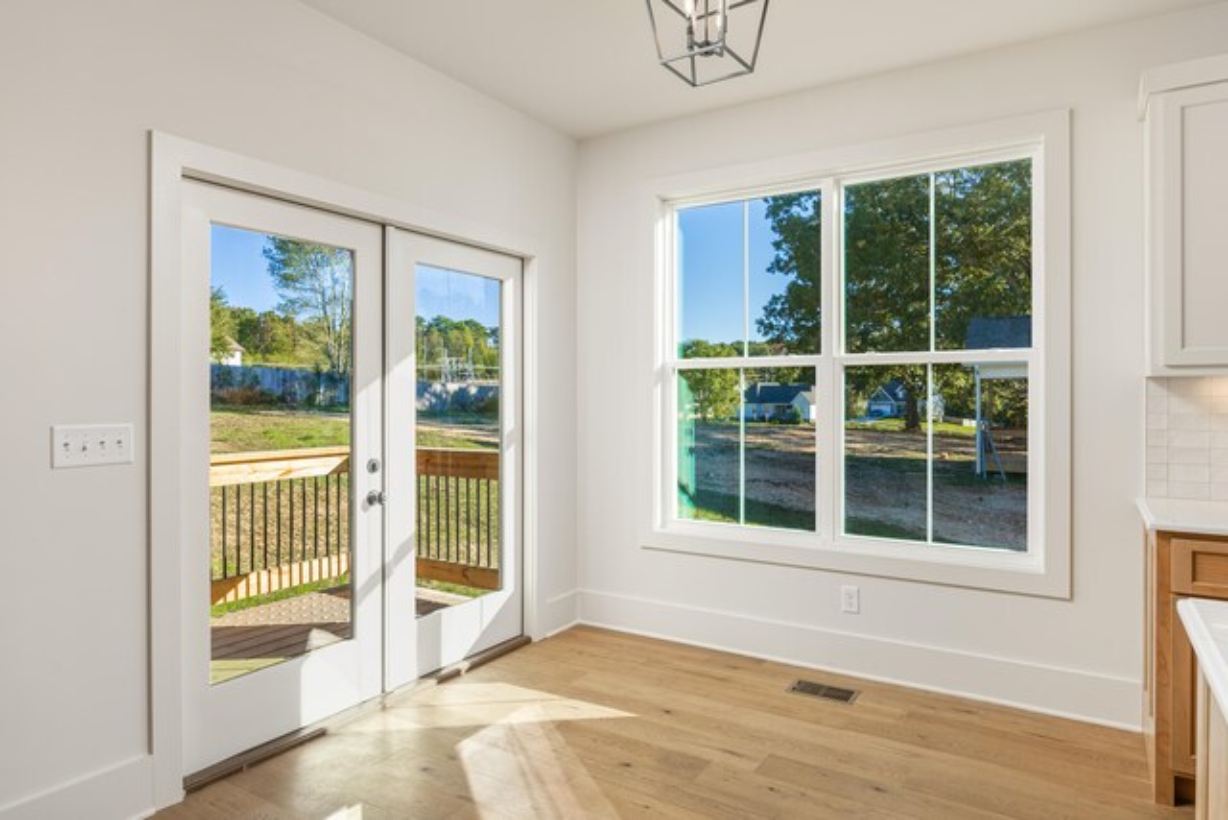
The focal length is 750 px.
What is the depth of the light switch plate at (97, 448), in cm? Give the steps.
Endpoints: (50, 447), (134, 444)
Actual size ≈ 25.4 cm
Size in pixels = √((134 - 50)² + (447 - 444)²) = 84 px
Distance from the camera = focal length × actual size / size in pixels = 750 × 25.4 / 84 = 226.8 cm
